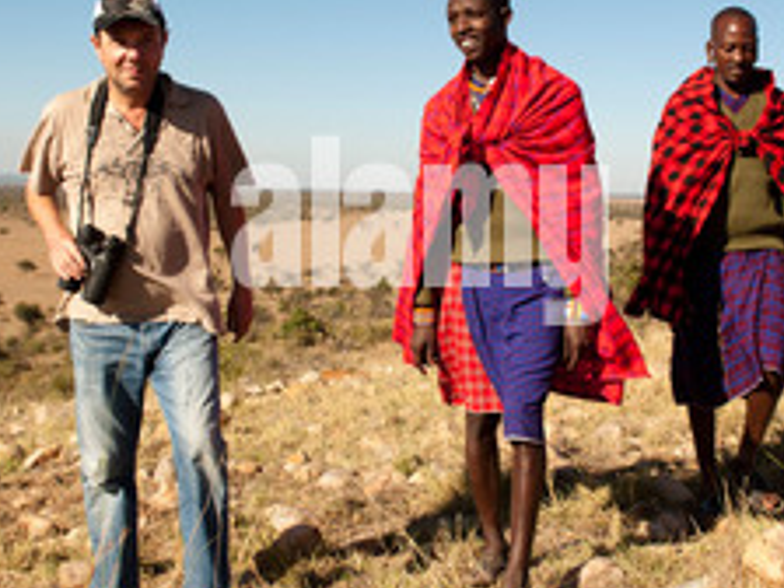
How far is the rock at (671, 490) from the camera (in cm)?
461.7
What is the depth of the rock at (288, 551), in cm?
405.3
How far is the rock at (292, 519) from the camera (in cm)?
431.6
